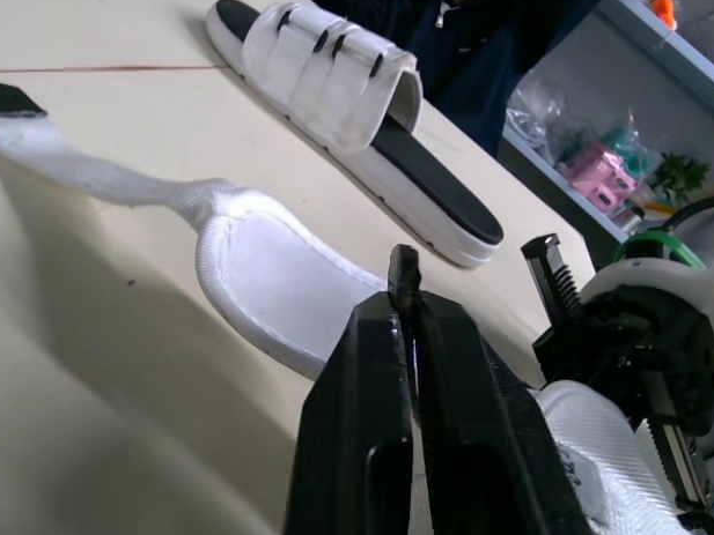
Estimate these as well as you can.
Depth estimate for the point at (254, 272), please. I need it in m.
In this image, the depth of the point at (254, 272) is roughly 0.119 meters.
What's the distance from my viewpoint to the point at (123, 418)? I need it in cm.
The estimated depth of the point at (123, 418) from the camera is 11.9 centimeters.
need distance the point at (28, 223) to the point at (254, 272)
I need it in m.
Measured point to point, the point at (28, 223) and the point at (254, 272) are 0.083 meters apart.
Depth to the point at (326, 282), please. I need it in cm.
Measured from the camera, the point at (326, 282) is 13.3 centimeters away.
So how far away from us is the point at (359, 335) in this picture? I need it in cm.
The point at (359, 335) is at a depth of 7.4 centimeters.
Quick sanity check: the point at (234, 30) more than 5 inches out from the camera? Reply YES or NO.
YES
